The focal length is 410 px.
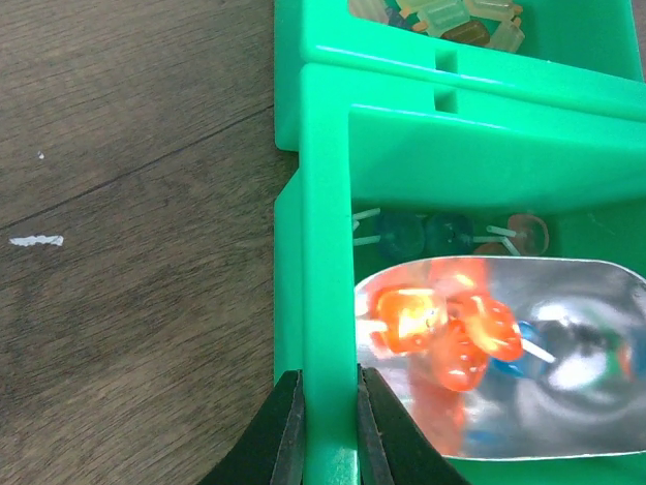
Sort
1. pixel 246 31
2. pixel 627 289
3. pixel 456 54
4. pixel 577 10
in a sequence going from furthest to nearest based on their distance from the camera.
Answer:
1. pixel 577 10
2. pixel 246 31
3. pixel 627 289
4. pixel 456 54

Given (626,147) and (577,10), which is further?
(577,10)

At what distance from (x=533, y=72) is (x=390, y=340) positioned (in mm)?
91

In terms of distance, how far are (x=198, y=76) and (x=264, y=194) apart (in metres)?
0.053

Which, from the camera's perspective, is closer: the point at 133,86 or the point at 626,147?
the point at 626,147

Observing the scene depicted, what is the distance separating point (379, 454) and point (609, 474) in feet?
0.481

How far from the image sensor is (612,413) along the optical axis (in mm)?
127

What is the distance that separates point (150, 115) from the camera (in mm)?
151

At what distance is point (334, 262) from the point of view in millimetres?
89

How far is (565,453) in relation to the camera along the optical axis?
124 mm

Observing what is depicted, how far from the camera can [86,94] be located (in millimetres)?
146

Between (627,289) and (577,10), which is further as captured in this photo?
(577,10)

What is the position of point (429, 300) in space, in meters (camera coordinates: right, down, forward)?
(0.035, 0.019, 0.132)

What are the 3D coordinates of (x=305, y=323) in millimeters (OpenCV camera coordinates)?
(-4, 17, 85)

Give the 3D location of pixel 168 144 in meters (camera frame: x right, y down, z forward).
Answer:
(-0.058, -0.037, 0.152)

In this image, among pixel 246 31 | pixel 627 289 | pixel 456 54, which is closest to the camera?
pixel 456 54

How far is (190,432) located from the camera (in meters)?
0.139

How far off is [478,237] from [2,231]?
17.9 cm

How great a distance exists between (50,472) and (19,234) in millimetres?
76

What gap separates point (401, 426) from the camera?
0.064 metres

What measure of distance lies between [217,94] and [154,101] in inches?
0.94

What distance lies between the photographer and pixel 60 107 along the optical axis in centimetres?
14.2

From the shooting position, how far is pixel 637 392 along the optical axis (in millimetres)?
128
